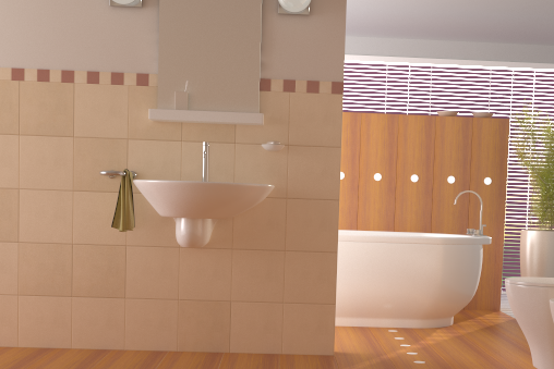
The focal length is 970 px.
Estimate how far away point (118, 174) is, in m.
4.663
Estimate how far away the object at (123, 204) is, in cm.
469.4
